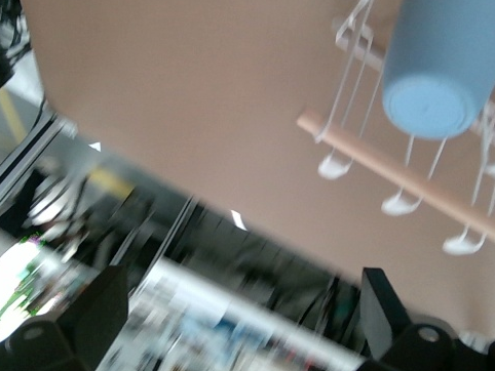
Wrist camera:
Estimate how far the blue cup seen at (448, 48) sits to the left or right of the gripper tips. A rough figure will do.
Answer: Right by 11 cm.
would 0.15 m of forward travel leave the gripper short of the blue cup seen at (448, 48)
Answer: No.
